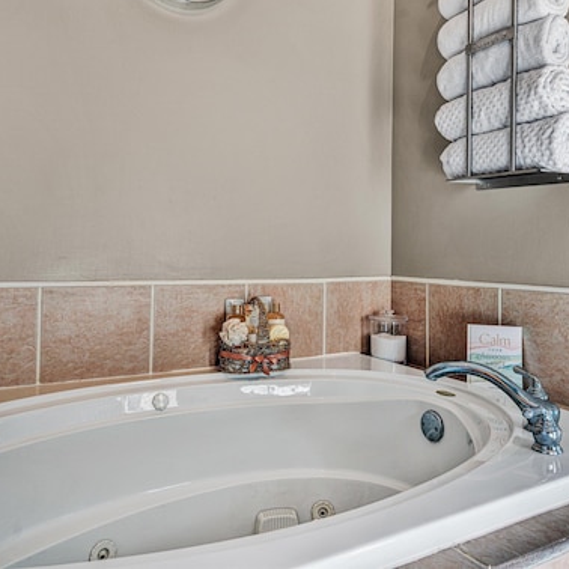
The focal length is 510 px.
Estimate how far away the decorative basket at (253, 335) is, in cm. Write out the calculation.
Opposite edges: (253, 296), (253, 374)
True span ≈ 20.6 cm
Span in the image = 374 - 296 = 78 px
Depth = focal length × true span / span in the image = 510 × 20.6 / 78 = 134.7 cm
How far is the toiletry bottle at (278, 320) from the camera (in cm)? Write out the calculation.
Opposite edges: (275, 302), (280, 341)
True span ≈ 10.9 cm
Span in the image = √((280 - 275)² + (341 - 302)²) = 39 px
Depth = focal length × true span / span in the image = 510 × 10.9 / 39 = 142.5 cm
